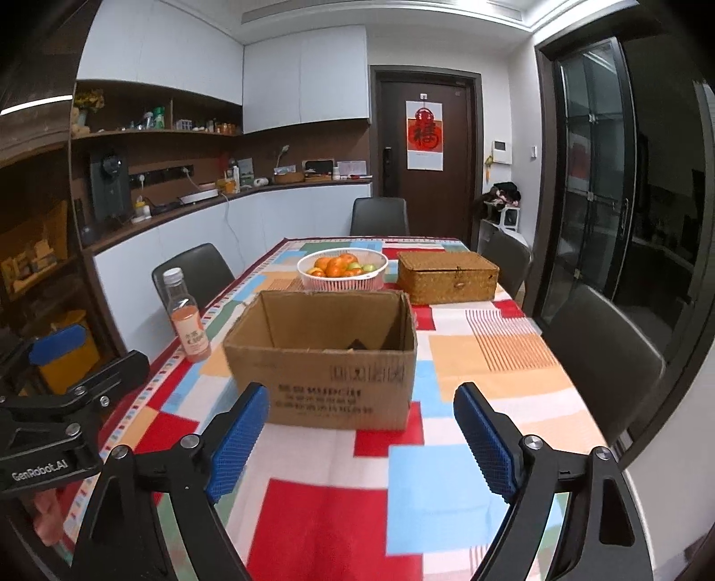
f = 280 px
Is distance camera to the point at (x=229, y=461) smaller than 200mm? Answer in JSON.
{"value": true}

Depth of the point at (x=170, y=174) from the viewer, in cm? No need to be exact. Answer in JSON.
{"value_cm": 137}

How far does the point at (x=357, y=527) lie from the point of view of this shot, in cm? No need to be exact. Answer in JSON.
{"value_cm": 24}

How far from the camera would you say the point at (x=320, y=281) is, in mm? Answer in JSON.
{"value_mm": 672}

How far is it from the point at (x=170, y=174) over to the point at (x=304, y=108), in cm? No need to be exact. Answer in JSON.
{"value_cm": 108}

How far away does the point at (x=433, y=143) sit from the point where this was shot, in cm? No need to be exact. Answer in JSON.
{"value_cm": 211}

